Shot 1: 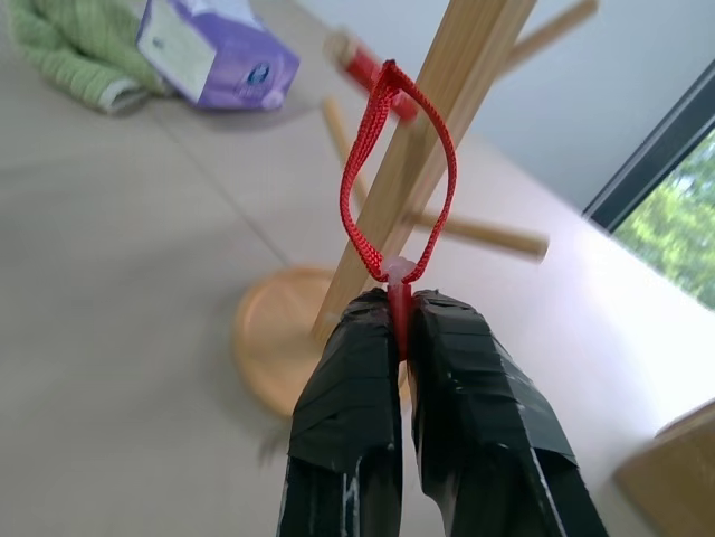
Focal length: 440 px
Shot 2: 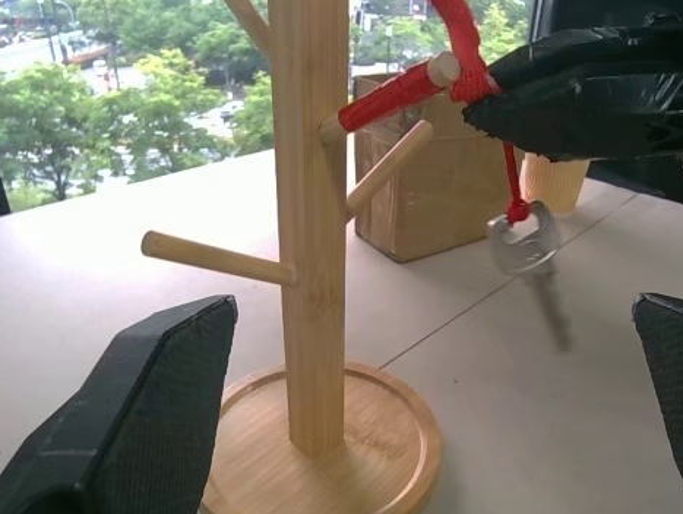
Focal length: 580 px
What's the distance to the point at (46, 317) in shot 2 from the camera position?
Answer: Roughly 40.7 centimetres.
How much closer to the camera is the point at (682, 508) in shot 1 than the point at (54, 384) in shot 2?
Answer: 6.7 centimetres.
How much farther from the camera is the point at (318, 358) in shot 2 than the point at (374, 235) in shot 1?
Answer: 5.2 centimetres.
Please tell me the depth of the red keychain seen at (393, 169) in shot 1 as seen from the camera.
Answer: Roughly 18.7 centimetres.
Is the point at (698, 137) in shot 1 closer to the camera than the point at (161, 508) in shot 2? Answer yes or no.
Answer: No.
